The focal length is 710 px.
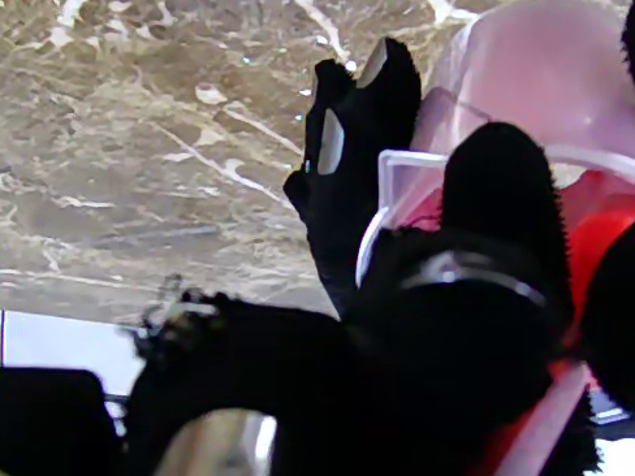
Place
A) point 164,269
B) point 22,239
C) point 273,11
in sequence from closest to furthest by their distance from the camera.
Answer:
point 273,11, point 22,239, point 164,269

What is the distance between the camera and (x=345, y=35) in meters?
0.296

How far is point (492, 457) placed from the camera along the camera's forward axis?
70 millimetres

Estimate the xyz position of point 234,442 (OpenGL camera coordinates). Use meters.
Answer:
(-0.007, -0.018, -0.063)

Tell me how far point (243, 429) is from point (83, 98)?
28.7cm

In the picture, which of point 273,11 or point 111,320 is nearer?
point 273,11

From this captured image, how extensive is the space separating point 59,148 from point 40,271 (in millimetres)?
161

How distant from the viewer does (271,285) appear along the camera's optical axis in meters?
0.560

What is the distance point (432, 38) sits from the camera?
301mm

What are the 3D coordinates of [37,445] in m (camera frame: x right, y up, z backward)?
(-0.025, -0.019, -0.065)

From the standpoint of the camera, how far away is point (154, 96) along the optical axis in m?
0.327

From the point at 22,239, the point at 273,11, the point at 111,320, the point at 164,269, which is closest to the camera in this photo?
the point at 273,11

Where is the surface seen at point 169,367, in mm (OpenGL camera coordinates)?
(-14, -13, -69)

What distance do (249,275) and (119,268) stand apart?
91 mm

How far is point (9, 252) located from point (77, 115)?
16.6 centimetres

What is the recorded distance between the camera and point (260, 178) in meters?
0.402

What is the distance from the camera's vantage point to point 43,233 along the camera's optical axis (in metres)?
0.444

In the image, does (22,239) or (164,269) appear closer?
(22,239)

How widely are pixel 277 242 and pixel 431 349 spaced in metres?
0.416

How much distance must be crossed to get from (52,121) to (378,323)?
300mm

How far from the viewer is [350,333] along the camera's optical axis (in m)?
0.074

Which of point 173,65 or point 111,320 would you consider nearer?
point 173,65

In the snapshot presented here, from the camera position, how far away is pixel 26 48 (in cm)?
29.0
